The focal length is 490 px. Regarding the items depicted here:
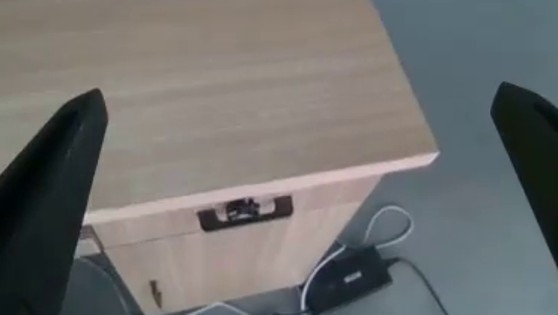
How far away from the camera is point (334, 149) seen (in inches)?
19.76

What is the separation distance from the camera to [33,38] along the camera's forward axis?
49.7cm

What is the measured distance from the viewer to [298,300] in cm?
108.9

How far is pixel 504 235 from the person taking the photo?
1.31 meters

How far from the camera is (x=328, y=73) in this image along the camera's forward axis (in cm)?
54.0

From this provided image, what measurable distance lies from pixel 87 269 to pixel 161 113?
66.9 cm

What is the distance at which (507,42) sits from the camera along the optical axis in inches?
61.91

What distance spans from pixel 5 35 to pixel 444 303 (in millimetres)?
1091

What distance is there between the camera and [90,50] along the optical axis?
502mm

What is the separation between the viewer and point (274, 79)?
52.4 cm

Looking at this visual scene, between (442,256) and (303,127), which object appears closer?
(303,127)

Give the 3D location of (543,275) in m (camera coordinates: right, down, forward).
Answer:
(0.661, 0.293, 1.283)

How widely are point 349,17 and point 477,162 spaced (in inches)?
37.03

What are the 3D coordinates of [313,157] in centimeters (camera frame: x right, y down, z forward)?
(3.3, 0.0, 49.5)

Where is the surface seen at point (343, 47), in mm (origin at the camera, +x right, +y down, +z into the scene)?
(72, -125, 558)

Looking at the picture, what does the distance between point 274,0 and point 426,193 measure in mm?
886

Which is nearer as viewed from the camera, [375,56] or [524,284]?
[375,56]

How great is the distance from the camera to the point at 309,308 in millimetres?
1082

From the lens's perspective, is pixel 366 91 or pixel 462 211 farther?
pixel 462 211

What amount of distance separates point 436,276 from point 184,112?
0.94 meters

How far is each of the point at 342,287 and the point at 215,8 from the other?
2.463 ft
